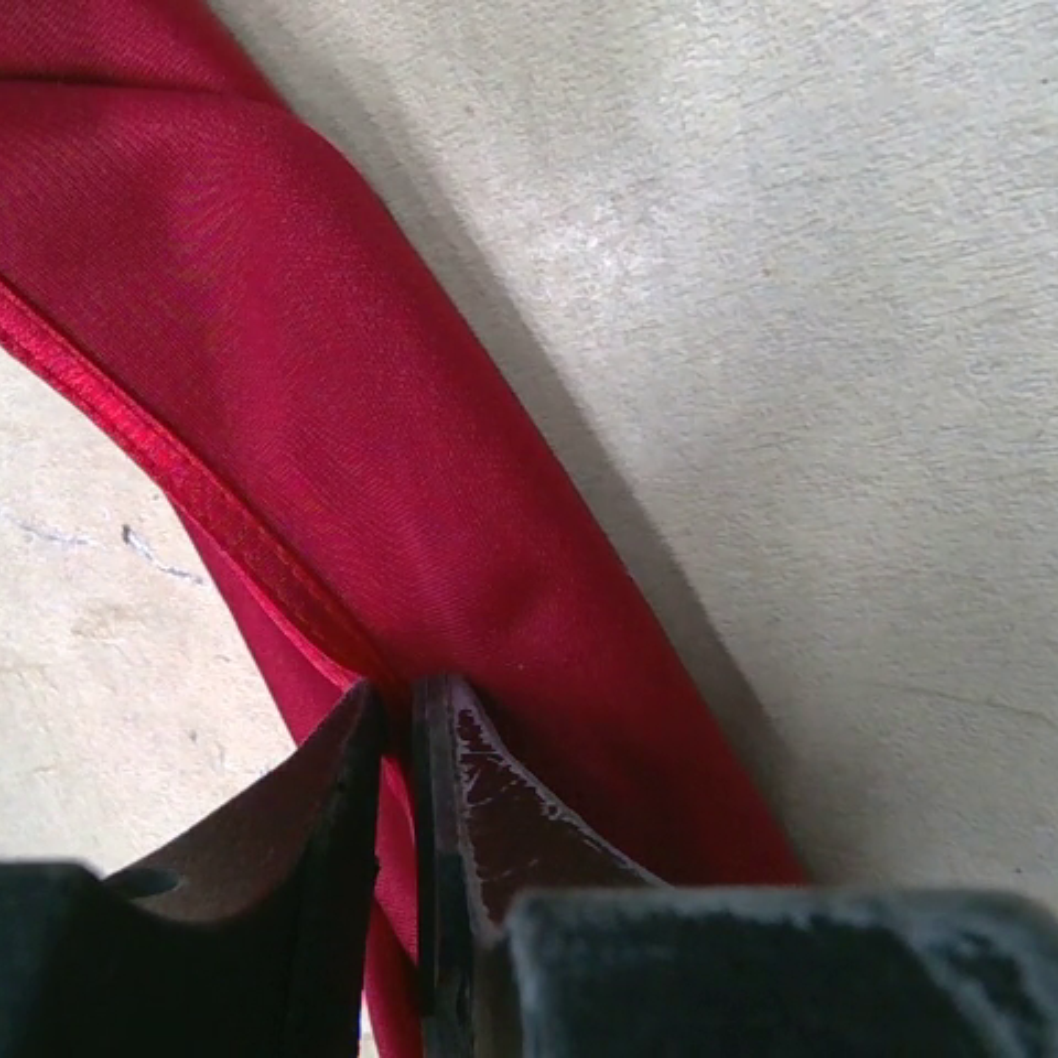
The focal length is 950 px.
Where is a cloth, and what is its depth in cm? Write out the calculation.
Location: (69, 153)
Endpoints: (188, 528), (449, 302)
Apparent span = sqrt((449 - 188)**2 + (528 - 302)**2) = 345 px
Physical span ~ 5.4 cm
Distance from the camera = focal length * physical span / apparent span = 950 * 5.4 / 345 = 14.9 cm
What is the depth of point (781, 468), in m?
0.118
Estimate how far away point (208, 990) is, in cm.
4.7
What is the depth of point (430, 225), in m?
0.135
